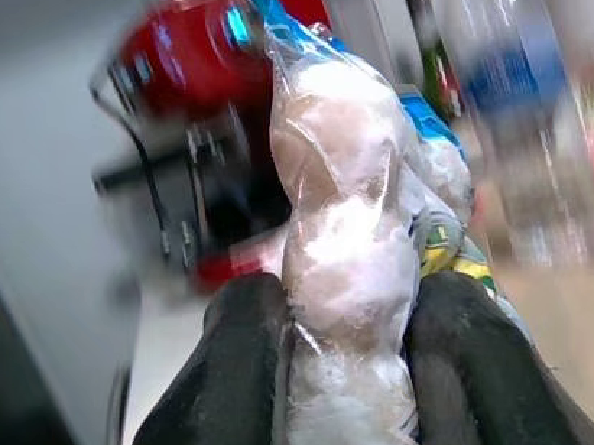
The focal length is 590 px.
Find the distance between the spot at pixel column 457, row 41 and the spot at pixel column 557, row 390. I need it in meters. Use a full sentence.
The Euclidean distance from the spot at pixel column 457, row 41 to the spot at pixel column 557, row 390 measures 0.322 m.
If you measured from the camera, would the spot at pixel column 557, row 390 or the spot at pixel column 457, row 41 be closer? Use a full sentence.
Comparing the spot at pixel column 557, row 390 with the spot at pixel column 457, row 41, the nearer to the camera is the spot at pixel column 557, row 390.
From the camera's point of view, which is nearer: the spot at pixel column 513, row 374 or the spot at pixel column 591, row 302? Use a full sentence.
Of the spot at pixel column 513, row 374 and the spot at pixel column 591, row 302, the one in front from the camera's view is the spot at pixel column 513, row 374.
Say the depth of the spot at pixel column 539, row 383. I need it in meters. Use a full sentence.
The distance from the camera to the spot at pixel column 539, row 383 is 0.065 m.
what depth is the spot at pixel column 244, row 425 at
I need it in meters. Use a full sentence.
The distance between the lens and the spot at pixel column 244, row 425 is 0.062 m.
Checking: how far is the spot at pixel column 526, row 5 from my camera right now? I need it in meters. Use a full sentence.
The spot at pixel column 526, row 5 is at a depth of 0.337 m.
